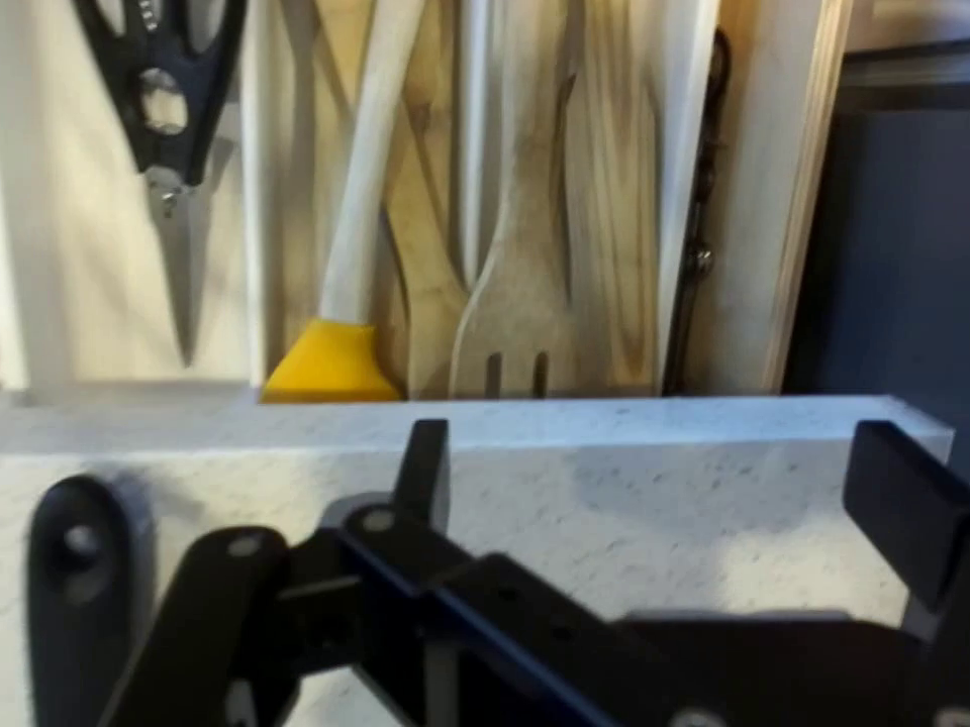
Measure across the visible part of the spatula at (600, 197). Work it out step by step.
Real size ≈ 4.2 cm
Endpoints: (566, 198), (655, 197)
Apparent size = √((655 − 566)² + (198 − 197)²) = 89 px
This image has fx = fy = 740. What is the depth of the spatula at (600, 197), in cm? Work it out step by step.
Depth = focal length × real size ÷ apparent size = 740 × 4.2 ÷ 89 = 34.9 cm
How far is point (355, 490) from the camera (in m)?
0.229
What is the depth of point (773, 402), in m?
0.285
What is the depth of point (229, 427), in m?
0.231
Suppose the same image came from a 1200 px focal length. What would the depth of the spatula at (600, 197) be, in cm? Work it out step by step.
Depth = focal length × real size ÷ apparent size = 1200 × 4.2 ÷ 89 = 56.6 cm
